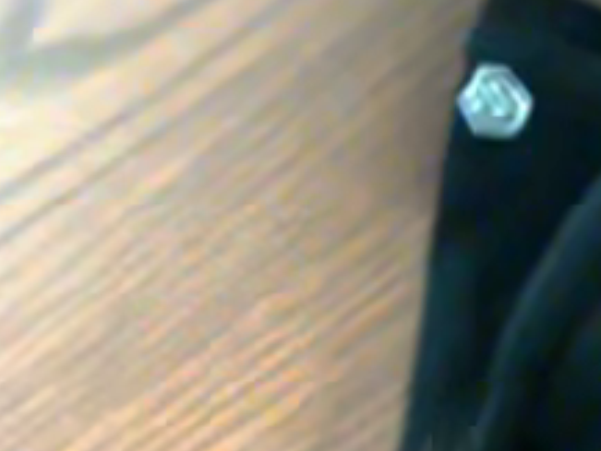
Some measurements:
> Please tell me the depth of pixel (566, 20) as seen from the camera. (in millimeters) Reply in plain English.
Around 211 mm.
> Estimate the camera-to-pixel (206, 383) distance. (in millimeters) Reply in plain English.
About 267 mm.
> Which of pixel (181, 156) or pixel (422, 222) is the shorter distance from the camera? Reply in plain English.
The nearer one is pixel (422, 222).
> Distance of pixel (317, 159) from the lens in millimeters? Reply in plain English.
Pixel (317, 159) sits about 256 mm away.
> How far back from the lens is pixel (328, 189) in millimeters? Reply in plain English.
The depth is 253 mm.
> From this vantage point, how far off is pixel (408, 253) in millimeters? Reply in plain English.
241 mm.
